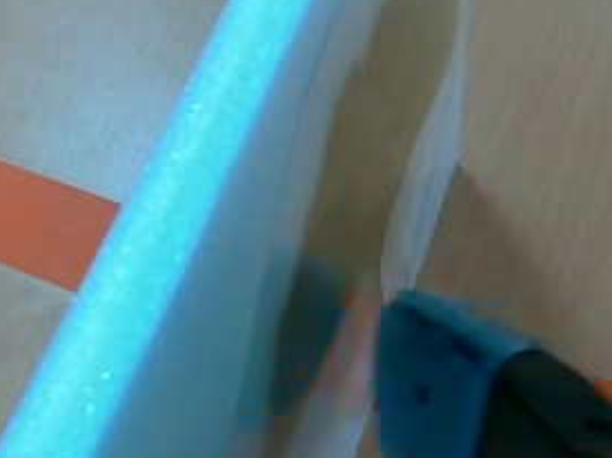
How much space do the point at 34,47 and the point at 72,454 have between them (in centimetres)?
15.0

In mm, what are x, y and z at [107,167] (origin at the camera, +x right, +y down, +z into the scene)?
(-42, -13, 183)

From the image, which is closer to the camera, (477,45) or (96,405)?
(96,405)

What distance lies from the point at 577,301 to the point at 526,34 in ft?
0.190

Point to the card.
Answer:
(283, 218)

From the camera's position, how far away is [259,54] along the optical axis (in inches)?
3.19

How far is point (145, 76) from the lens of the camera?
0.191 m

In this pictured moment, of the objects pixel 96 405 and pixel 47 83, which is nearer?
pixel 96 405

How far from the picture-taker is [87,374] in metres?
0.070

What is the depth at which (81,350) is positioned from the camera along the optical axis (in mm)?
71

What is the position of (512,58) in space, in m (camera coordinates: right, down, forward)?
(0.041, -0.034, 0.182)

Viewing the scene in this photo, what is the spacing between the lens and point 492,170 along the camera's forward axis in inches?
6.78

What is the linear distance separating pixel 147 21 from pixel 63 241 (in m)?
0.055

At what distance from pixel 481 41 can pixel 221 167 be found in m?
0.120

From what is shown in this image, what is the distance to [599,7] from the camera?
18.4cm

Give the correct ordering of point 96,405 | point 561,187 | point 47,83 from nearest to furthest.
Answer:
1. point 96,405
2. point 561,187
3. point 47,83

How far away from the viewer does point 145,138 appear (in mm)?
184

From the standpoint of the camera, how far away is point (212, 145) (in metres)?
0.078
